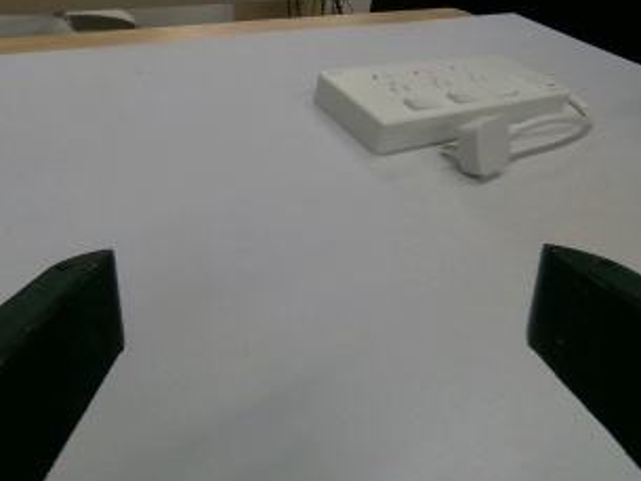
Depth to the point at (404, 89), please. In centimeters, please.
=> 36 centimeters.
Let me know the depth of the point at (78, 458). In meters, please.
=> 0.14 meters or so.
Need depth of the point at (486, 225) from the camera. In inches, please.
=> It's about 11 inches away.
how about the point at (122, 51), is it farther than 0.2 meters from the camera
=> yes
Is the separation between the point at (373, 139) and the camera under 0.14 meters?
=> no
